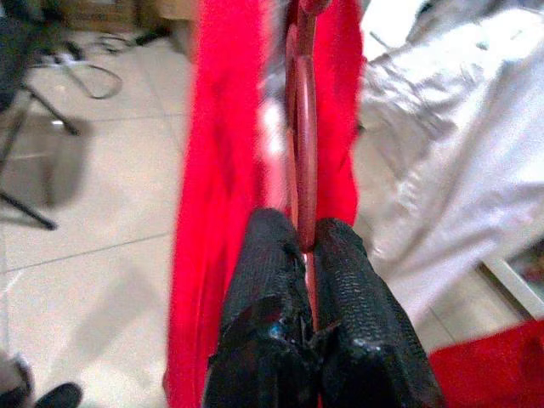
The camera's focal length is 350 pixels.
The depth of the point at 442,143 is 52.9 cm.
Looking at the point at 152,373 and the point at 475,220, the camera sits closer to the point at 475,220.
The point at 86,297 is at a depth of 81.4 cm.
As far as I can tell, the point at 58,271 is 83.3 cm from the camera.
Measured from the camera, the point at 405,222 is 63.5 cm away.
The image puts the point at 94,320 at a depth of 79.0 cm.
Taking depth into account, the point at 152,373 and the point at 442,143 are 74.4 cm apart.
